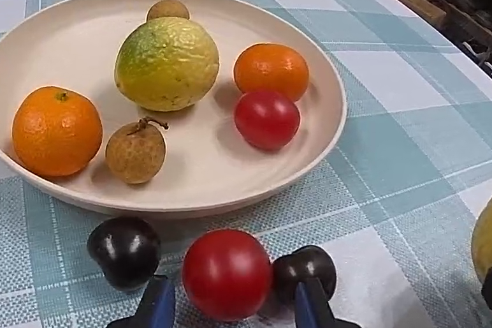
If this photo were flipped upside down, would the yellow-green citrus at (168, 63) appear below the red tomato at (229, 270)?
Answer:
yes
Say the yellow-green citrus is blown leftward. Does it drift toward the edge or the middle of the image?
Answer:
the edge
